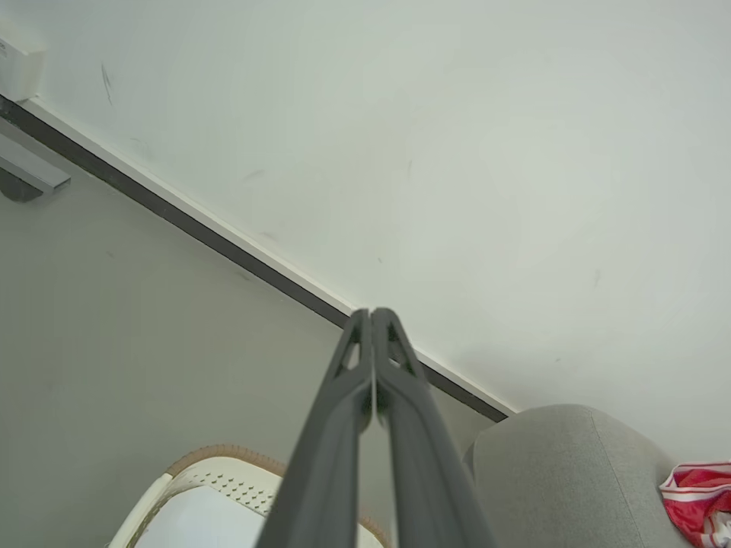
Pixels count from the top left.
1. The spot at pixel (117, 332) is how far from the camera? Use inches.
The camera is 20.9 inches from the spot at pixel (117, 332).
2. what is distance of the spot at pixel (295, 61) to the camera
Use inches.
Maybe 21.9 inches.
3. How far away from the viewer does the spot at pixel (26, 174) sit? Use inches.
About 20.4 inches.
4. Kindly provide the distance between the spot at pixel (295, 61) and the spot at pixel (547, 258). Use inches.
~21.7 inches
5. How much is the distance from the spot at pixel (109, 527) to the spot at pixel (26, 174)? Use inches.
My estimate is 19.4 inches.
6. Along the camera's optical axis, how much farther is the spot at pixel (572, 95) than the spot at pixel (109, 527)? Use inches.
by 6.4 inches
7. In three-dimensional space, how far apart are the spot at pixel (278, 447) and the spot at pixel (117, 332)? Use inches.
roughly 11.7 inches
